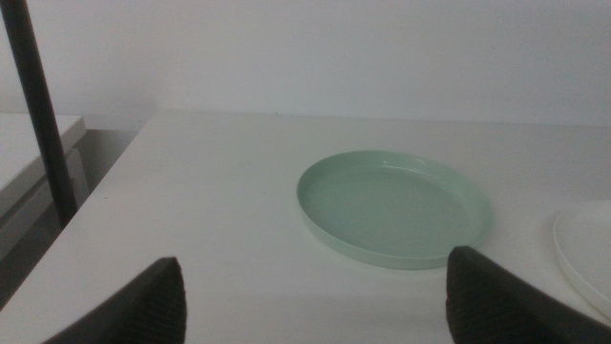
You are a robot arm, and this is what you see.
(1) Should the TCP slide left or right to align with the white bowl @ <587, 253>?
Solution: right
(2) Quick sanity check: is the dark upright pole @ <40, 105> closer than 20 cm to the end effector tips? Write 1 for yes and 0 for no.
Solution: 0
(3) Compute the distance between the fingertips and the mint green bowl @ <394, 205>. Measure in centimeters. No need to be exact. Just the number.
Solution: 32
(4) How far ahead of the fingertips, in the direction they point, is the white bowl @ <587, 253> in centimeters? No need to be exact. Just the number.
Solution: 23
